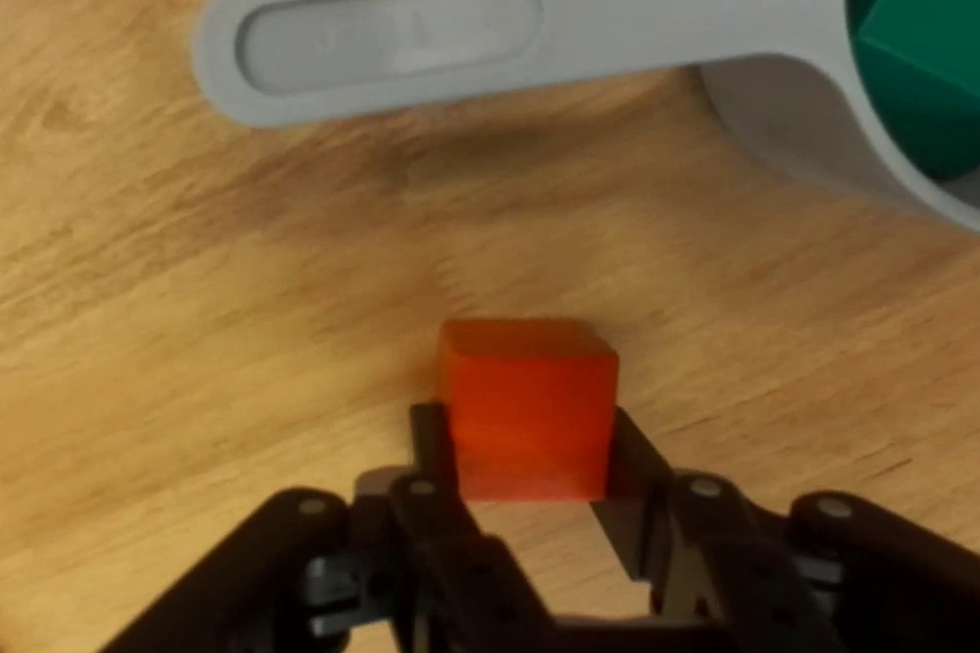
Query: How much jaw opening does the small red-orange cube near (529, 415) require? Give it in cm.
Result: 3.4
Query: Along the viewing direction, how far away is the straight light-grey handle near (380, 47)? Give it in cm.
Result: 10.0
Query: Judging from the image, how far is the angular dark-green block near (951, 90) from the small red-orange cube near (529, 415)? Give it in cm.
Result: 8.9
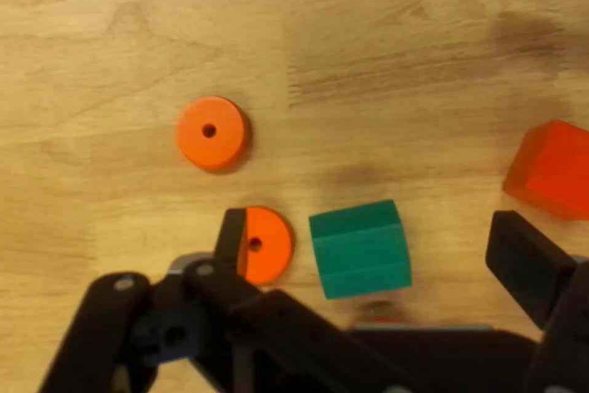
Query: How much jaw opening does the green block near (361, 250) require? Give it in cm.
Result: 3.8
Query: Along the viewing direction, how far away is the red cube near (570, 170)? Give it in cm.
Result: 18.6
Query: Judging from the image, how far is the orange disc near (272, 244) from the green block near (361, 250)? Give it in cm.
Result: 4.7
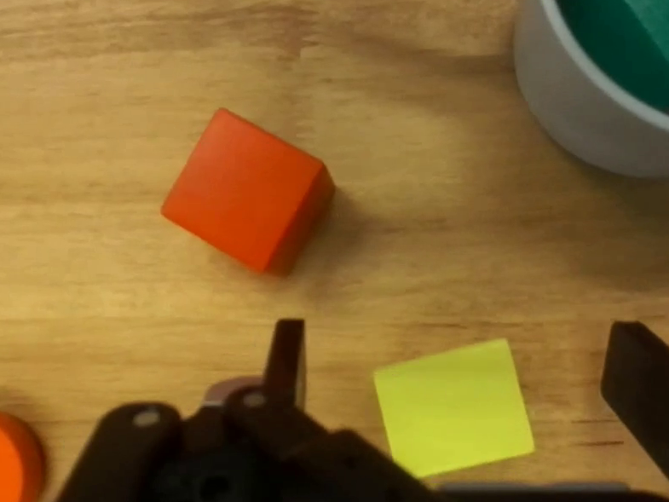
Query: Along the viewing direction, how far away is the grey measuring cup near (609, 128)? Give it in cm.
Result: 13.9
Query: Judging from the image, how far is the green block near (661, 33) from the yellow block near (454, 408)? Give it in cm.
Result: 9.8
